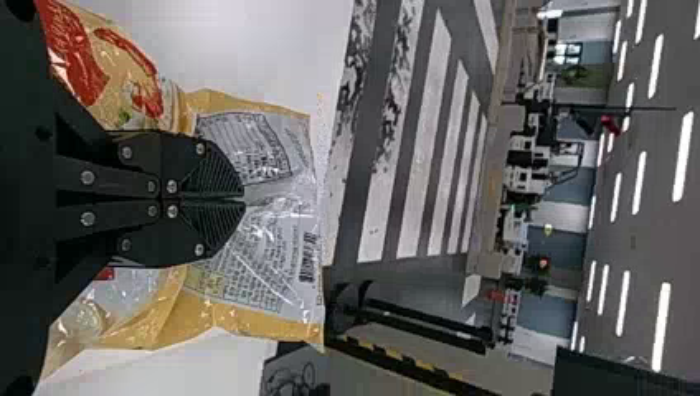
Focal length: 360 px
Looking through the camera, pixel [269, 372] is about 175.5 centimeters away.
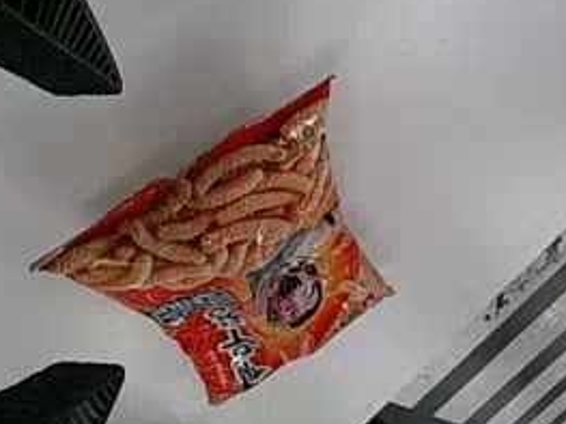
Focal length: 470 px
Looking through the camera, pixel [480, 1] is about 32.3 centimeters away.
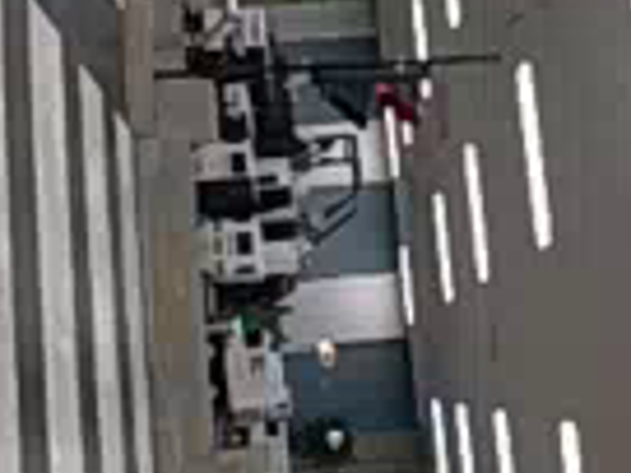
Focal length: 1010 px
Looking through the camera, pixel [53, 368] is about 420.0 centimeters away.
